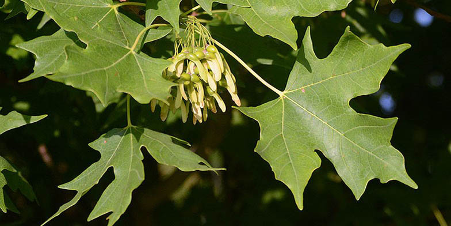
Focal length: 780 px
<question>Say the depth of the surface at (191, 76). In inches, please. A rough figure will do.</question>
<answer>19in</answer>
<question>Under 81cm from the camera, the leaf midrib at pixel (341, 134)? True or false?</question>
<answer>true</answer>
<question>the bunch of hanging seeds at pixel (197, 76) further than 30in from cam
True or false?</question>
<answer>false</answer>
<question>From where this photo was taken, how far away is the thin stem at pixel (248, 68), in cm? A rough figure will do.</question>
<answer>51cm</answer>
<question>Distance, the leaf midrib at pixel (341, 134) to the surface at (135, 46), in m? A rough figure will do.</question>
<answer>0.14m</answer>
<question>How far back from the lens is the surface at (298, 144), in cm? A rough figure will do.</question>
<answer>51cm</answer>
